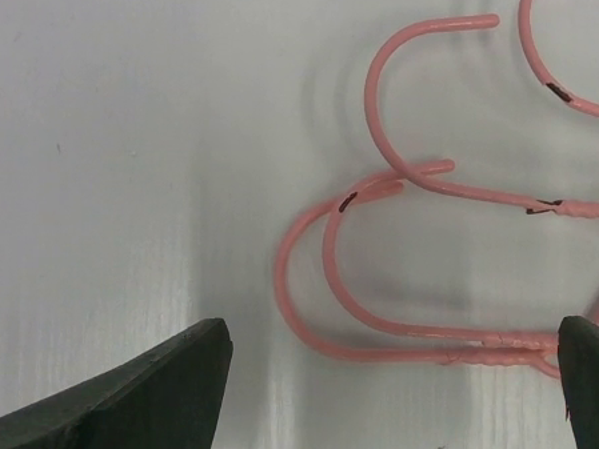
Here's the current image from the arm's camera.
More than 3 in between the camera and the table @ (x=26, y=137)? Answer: Yes
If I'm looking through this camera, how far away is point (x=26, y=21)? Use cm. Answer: 20.2 cm
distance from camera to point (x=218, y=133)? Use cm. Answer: 19.5 cm
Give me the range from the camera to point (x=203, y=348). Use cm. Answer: 13.1 cm
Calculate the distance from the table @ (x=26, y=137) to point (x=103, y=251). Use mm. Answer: 43 mm
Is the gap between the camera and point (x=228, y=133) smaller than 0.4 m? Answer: Yes
